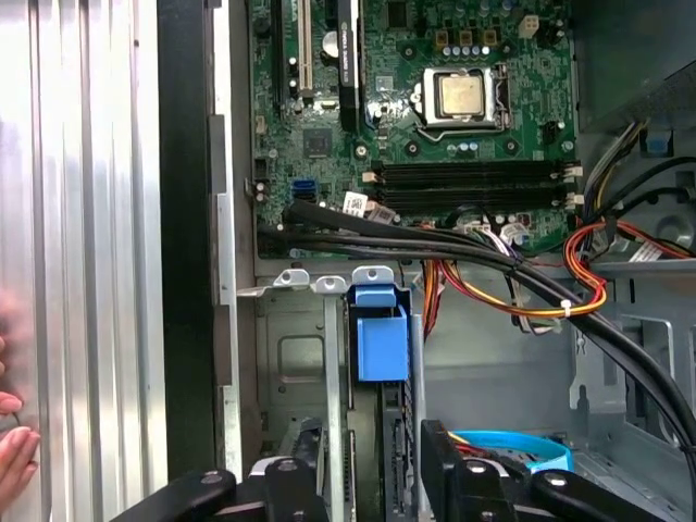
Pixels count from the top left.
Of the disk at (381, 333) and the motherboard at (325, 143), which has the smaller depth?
the disk
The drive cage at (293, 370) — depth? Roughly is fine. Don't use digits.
thirty-three centimetres
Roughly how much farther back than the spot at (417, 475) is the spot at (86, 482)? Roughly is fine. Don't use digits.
fifteen centimetres
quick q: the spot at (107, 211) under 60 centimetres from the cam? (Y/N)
Y
